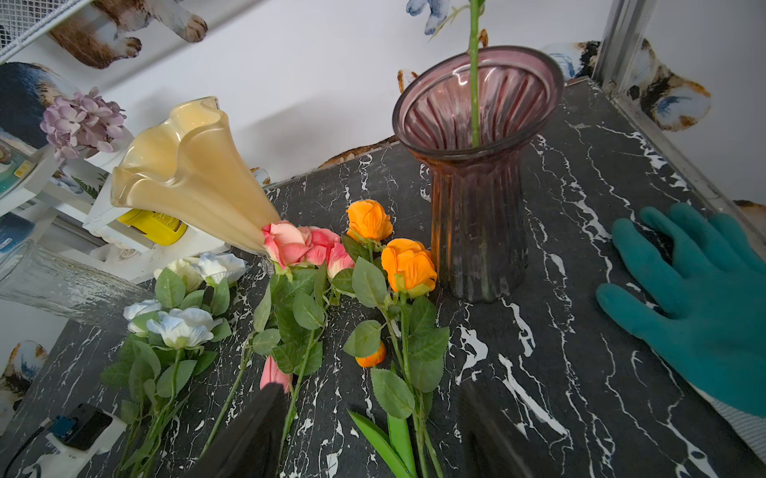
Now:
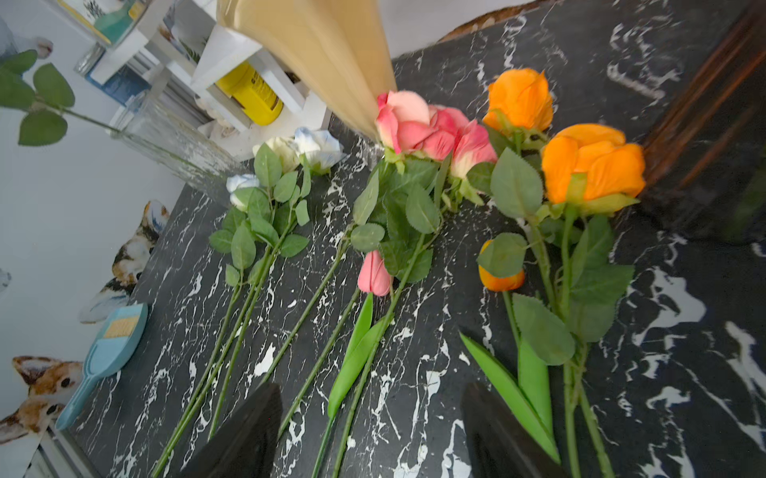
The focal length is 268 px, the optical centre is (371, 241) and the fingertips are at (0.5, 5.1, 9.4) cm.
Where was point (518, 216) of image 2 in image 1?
[372, 305]
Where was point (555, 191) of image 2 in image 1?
[392, 284]
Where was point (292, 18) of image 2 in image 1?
[176, 194]
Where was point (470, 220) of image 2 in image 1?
[349, 310]
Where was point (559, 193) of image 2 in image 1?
[394, 285]
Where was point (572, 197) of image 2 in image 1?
[401, 287]
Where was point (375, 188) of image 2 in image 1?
[269, 299]
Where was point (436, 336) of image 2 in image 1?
[331, 419]
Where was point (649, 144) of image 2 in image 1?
[432, 249]
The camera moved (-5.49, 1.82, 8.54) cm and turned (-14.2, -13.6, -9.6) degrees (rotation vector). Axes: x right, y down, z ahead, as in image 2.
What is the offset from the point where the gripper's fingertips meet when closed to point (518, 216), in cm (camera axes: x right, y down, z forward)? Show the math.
In image 1: (372, 305)
Lens distortion: small
Corrected for the turn = (372, 305) rotated by (14.2, 13.6, 9.6) degrees = (431, 243)
Shift in x = 431 - 518 = -87 px
Pixels from centre = 431 - 371 = 60 px
Depth = (focal length * move right - pixels from centre * move ahead) / shift = (268 * (-5.49) - 60 * 8.54) / (-87) = (-1471.32 - 512.4) / (-87) = -1983.72 / (-87) = 22.8 cm
Right of the camera = (x - centre x) * depth / focal length = (518 - 371) * 22.8 / 268 = 12.5 cm
Down from the camera = (y - centre y) * depth / focal length = (216 - 241) * 22.8 / 268 = -2.1 cm
Offset = (right, down, depth) - fingertips = (12.5, -2.1, 22.8) - (0.5, 5.1, 9.4) = (12.0, -7.2, 13.4) cm
Between the fingers? no
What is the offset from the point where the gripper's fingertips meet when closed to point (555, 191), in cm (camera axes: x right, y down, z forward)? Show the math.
In image 1: (392, 284)
Lens distortion: small
Corrected for the turn = (392, 284) rotated by (14.2, 13.6, 9.6) degrees = (456, 226)
Shift in x = 456 - 555 = -99 px
Pixels from centre = 456 - 371 = 85 px
Depth = (focal length * move right - pixels from centre * move ahead) / shift = (268 * (-5.49) - 85 * 8.54) / (-99) = (-1471.32 - 725.9) / (-99) = -2197.22 / (-99) = 22.2 cm
Right of the camera ~ 15.3 cm
Down from the camera ~ -3.9 cm
Offset = (right, down, depth) - fingertips = (15.3, -3.9, 22.2) - (0.5, 5.1, 9.4) = (14.8, -9.0, 12.8) cm
Between the fingers? no
